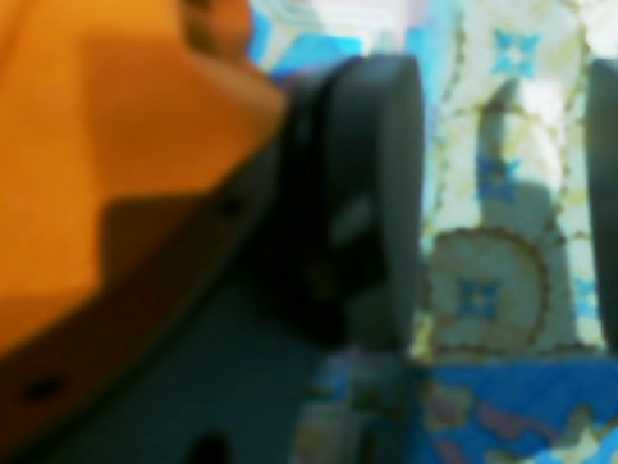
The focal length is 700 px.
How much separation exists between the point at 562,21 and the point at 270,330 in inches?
3.69

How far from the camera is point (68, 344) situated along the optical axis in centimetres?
7.2

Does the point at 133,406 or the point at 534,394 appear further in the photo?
the point at 534,394

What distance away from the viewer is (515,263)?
15.4 cm

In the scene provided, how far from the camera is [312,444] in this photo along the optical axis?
0.547ft

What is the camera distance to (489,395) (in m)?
0.16

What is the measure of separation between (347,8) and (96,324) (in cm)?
8.8

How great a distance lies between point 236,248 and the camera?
0.08 metres

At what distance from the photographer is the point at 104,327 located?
73 mm

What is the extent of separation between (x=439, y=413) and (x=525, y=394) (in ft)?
0.07

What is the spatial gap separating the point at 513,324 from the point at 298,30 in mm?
81

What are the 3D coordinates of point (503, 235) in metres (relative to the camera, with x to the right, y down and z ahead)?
(0.043, 0.001, 0.152)

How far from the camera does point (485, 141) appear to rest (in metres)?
0.15

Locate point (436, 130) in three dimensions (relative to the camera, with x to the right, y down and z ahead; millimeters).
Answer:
(27, -21, 146)

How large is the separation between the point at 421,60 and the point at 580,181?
4.5 centimetres

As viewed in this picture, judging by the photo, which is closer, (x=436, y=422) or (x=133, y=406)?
(x=133, y=406)

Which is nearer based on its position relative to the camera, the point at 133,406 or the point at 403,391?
the point at 133,406

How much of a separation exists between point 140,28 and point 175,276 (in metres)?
0.05

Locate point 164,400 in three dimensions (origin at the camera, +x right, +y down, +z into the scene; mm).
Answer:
(-12, 14, 69)

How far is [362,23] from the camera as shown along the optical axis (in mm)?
140

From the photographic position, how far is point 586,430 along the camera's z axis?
166mm
